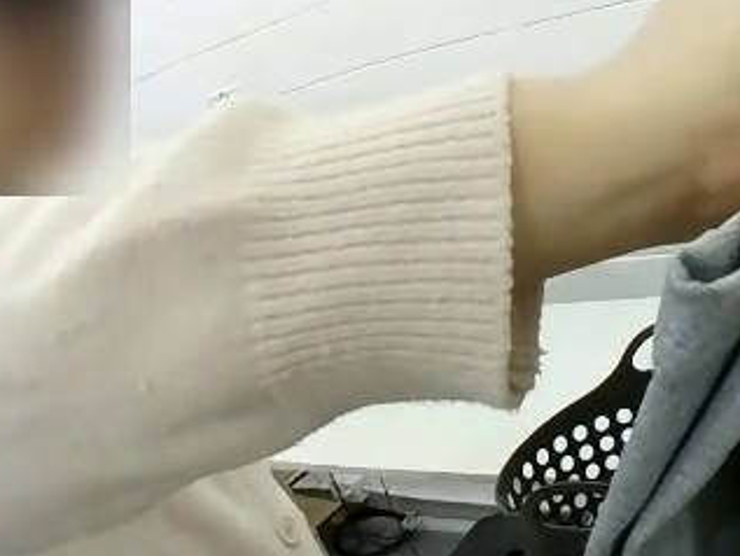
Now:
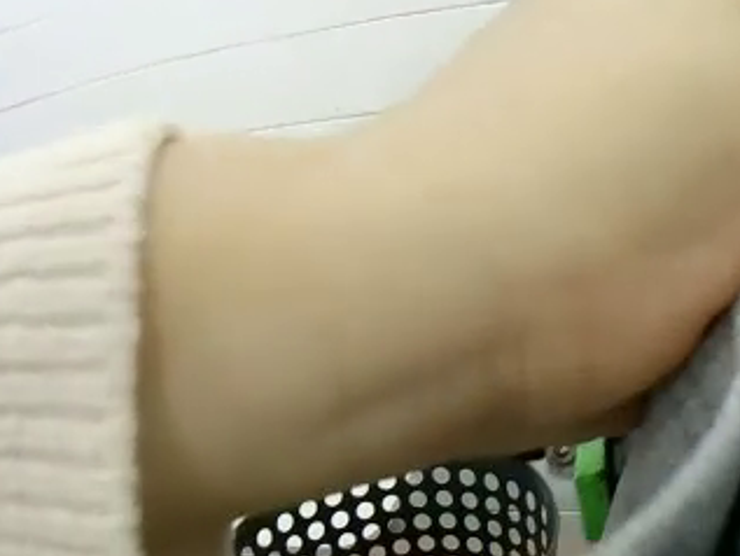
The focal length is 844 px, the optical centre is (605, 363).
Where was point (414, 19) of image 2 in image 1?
[648, 4]
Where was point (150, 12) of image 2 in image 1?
[395, 9]
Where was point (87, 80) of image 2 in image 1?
[339, 73]
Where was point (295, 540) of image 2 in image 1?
[562, 465]
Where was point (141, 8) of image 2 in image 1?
[385, 5]
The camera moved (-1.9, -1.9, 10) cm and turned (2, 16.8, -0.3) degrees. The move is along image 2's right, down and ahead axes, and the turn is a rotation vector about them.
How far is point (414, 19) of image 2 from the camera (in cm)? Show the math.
Match in image 1: (648, 4)
Lens distortion: too large to triangulate
Estimated depth ≈ 153.0 cm
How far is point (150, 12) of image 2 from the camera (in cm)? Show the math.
Match in image 1: (395, 9)
Lens distortion: too large to triangulate
Estimated depth ≈ 152.2 cm
